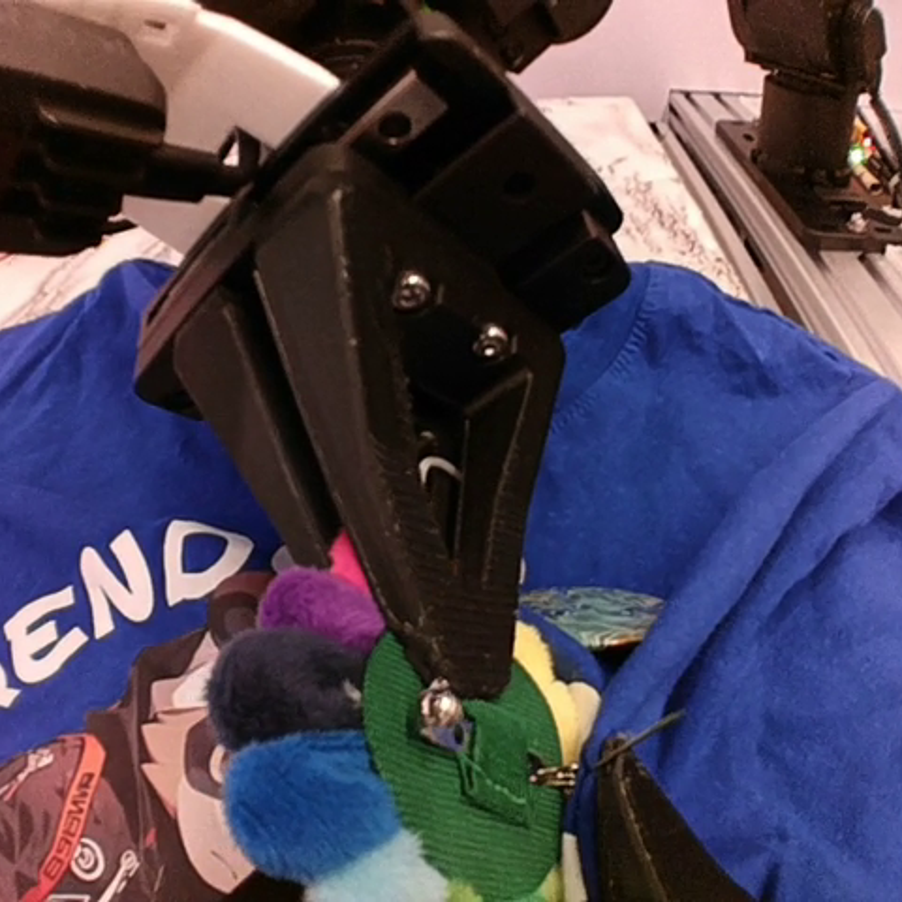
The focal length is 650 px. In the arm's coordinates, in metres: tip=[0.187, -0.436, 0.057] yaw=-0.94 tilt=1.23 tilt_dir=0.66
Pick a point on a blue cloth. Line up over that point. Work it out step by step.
Blue cloth: at (878, 671)
Where the gripper would land: (489, 775)
Gap right in the picture ≈ 0.091 m
Gap up in the picture ≈ 0.024 m
Picture right, in the arm's axes = (cos(yaw), sin(yaw)) = (cos(-0.94), sin(-0.94)) = (0.590, -0.808)
Picture up, in the arm's axes = (-sin(yaw), cos(yaw)) = (0.808, 0.590)
Move = gap right · picture right + gap up · picture up = 0.091 · (0.590, -0.808) + 0.024 · (0.808, 0.590) = (0.073, -0.059) m
Goal = tip + move = (0.187, -0.436) + (0.073, -0.059) = (0.260, -0.495) m
Distance to move = √(0.073² + (-0.059)²) = 0.094 m
Lined up already (within 0.02 m)? 0.094 ≥ 0.02, so no
